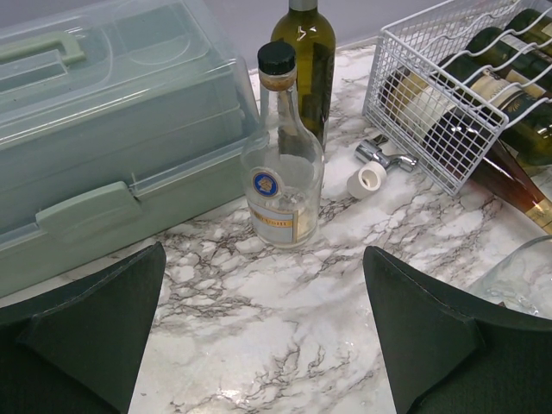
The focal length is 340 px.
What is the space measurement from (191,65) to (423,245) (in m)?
0.347

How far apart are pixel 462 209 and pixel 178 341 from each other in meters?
0.407

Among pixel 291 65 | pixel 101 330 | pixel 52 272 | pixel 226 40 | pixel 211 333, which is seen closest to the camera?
pixel 101 330

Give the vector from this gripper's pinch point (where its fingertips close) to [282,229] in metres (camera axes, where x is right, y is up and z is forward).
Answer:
(0.011, -0.003, 0.240)

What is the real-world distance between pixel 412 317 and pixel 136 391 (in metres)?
0.369

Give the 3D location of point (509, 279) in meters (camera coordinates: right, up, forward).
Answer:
(0.280, -0.084, 0.406)

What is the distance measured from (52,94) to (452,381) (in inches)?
14.45

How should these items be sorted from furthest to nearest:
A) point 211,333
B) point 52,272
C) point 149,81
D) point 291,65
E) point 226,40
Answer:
point 52,272
point 211,333
point 226,40
point 149,81
point 291,65

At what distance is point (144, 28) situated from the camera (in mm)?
351

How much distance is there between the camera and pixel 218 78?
1.087 ft

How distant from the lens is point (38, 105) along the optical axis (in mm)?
298

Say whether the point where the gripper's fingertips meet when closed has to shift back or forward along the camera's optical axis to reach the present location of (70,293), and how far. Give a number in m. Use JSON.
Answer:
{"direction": "back", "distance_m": 0.058}

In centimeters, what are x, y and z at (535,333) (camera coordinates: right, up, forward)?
(3.8, -1.8, 5.0)

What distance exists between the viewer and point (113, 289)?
0.104m

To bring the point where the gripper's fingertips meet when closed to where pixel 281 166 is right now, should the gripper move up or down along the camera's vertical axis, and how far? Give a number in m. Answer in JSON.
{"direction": "up", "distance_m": 0.060}

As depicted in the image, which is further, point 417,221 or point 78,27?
point 417,221

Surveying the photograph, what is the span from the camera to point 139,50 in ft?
1.087

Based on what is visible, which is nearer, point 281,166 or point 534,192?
point 281,166

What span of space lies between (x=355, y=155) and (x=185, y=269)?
29.5cm

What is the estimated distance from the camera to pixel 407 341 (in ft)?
0.328

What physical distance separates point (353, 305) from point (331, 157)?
22.9 centimetres

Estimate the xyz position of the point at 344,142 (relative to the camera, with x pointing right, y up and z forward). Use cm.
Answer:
(10.4, 10.8, 53.5)

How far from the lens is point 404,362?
10.2 cm

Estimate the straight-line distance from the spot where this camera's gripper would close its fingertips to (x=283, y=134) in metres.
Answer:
0.172

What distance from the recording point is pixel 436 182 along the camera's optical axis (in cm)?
48.5

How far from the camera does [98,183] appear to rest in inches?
13.73

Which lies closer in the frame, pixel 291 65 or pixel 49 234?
pixel 291 65
